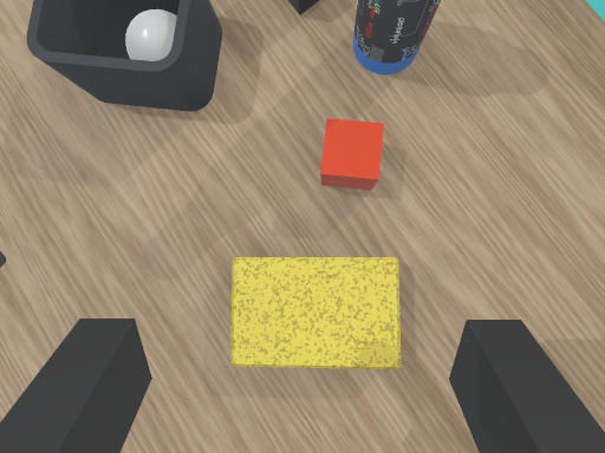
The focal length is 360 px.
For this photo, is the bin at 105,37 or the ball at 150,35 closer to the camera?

I'd say the ball.

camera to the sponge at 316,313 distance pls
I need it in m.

Close to 0.212 metres.

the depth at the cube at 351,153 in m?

It's roughly 0.211 metres from the lens.

